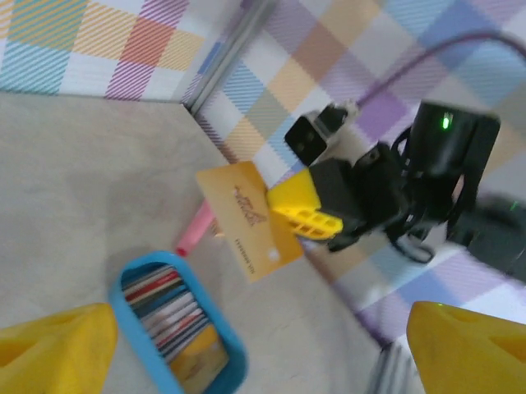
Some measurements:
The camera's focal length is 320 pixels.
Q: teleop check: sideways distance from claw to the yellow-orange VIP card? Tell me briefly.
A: Something like 2 mm to the right.
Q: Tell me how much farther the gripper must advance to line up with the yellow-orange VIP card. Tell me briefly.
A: 122 mm forward.
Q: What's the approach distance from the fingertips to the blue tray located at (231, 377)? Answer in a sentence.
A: I'd say 187 mm.
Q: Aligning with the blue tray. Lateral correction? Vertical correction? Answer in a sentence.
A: Slide 33 mm to the left and 297 mm down.
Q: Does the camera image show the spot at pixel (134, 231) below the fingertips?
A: No.
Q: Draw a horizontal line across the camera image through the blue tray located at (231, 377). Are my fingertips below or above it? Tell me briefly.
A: The fingertips appear above the blue tray located at (231, 377) in the camera image.
